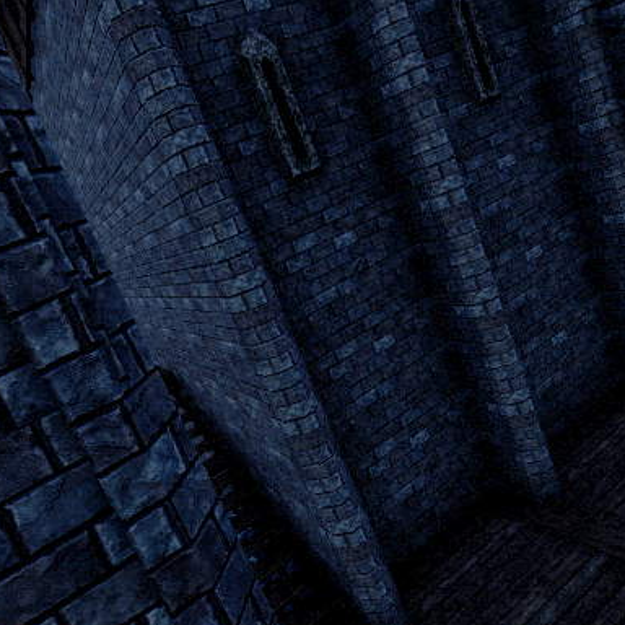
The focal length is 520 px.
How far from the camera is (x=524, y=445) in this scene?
24.6ft

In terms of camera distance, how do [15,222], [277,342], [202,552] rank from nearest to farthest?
1. [15,222]
2. [202,552]
3. [277,342]

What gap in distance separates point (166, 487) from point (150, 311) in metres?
7.79

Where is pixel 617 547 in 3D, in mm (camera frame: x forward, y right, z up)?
(6544, 3579, -2787)

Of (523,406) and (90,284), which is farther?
(523,406)

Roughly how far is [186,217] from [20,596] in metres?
4.27

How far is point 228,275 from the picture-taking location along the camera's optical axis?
525 cm

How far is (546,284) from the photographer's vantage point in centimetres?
872

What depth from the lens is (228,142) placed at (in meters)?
5.97

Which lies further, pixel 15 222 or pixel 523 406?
pixel 523 406

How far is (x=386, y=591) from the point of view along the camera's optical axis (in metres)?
6.22

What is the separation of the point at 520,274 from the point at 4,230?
8.08 meters

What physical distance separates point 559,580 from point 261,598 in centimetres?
571

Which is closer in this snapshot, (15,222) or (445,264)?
(15,222)

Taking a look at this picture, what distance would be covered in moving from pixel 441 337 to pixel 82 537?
6.60 meters

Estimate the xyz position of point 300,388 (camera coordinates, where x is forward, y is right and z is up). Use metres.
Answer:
(5.58, -0.15, -0.81)

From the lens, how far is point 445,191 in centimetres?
662

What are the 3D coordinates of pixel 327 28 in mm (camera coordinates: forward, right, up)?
(6593, 167, 3582)

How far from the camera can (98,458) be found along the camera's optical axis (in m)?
1.59

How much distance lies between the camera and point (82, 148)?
7.92 meters

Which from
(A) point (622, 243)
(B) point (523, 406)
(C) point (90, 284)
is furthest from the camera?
(A) point (622, 243)

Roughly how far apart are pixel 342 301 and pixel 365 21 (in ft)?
11.1

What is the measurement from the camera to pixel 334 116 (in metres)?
6.67
